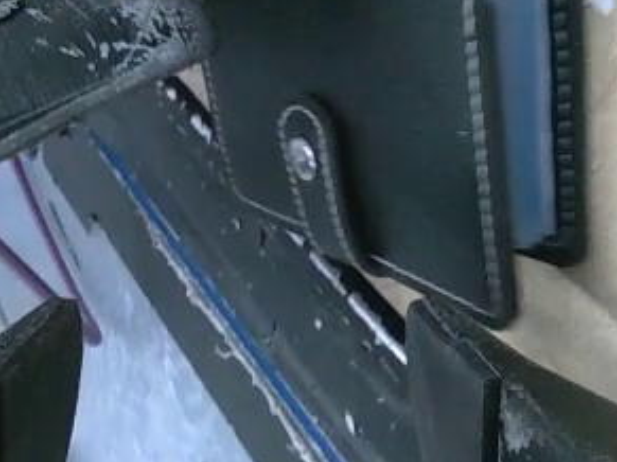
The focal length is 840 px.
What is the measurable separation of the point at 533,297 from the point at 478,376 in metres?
0.067

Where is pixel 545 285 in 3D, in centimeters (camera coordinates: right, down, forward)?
(4.5, 1.0, 16.4)

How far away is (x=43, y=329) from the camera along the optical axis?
4.77 inches

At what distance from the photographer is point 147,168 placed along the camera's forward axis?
0.318 m

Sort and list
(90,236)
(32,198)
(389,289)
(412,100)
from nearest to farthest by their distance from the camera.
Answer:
(412,100)
(389,289)
(90,236)
(32,198)

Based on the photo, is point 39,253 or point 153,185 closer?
point 153,185

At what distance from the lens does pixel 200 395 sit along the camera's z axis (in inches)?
13.18

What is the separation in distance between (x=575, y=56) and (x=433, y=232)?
41mm

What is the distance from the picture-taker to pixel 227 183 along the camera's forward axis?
0.868 feet

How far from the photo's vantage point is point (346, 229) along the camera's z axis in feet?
0.584

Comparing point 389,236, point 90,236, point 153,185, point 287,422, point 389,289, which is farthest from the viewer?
point 90,236

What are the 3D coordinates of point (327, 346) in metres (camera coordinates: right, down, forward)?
(0.005, 0.033, 0.239)

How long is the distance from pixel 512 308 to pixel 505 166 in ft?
0.094

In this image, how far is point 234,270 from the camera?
27.8 centimetres

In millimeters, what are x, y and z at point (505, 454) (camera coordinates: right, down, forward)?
(22, 25, 94)

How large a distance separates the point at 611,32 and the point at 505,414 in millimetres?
70

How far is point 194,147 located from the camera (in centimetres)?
28.0

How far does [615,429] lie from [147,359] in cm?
31.8

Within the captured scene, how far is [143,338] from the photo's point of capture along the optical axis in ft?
1.251

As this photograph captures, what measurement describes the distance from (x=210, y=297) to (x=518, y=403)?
21.0cm

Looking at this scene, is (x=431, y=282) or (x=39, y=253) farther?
(x=39, y=253)

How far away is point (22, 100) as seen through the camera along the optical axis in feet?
0.503

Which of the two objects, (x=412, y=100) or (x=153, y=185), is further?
(x=153, y=185)
